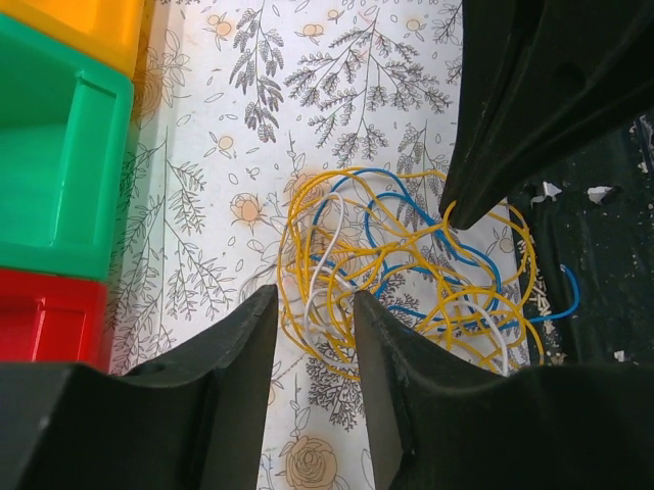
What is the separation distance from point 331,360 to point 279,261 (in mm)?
62

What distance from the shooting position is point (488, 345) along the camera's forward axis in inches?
8.31

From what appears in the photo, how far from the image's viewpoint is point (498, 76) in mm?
113

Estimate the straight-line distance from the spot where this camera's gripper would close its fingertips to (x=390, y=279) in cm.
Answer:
8.4

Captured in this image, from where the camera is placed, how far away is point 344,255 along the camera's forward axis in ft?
0.746

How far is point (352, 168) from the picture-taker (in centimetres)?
24.0

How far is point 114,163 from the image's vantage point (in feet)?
0.711

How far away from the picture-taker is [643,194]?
0.229m

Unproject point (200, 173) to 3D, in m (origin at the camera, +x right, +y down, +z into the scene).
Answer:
(-0.073, -0.047, 0.247)

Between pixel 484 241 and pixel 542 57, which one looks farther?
pixel 484 241

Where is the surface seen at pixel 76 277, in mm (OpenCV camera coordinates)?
(-118, 14, 193)

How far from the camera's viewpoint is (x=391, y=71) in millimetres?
258

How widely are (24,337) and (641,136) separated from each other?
37.7 cm

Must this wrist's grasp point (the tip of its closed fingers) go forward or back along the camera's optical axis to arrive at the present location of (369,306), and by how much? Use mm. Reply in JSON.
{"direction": "back", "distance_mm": 30}

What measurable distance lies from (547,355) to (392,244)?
0.344ft

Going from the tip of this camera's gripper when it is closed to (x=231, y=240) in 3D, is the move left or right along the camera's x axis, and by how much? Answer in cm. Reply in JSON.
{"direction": "left", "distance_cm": 5.0}

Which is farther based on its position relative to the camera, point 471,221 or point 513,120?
point 471,221

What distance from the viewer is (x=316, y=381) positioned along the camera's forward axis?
21.1 centimetres

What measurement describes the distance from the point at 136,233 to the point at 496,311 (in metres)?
0.210

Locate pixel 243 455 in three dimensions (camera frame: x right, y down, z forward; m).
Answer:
(-0.017, 0.047, 0.091)

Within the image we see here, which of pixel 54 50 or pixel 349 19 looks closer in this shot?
pixel 54 50

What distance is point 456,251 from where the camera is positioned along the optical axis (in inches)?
8.84

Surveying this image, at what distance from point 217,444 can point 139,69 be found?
276 mm

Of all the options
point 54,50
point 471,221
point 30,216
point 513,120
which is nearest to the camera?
point 513,120

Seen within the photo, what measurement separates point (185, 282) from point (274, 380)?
7.5cm

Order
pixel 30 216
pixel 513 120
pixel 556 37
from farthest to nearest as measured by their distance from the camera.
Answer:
pixel 30 216 > pixel 513 120 > pixel 556 37

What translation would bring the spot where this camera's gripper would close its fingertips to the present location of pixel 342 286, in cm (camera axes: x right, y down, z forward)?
(1.5, 0.3, 7.2)
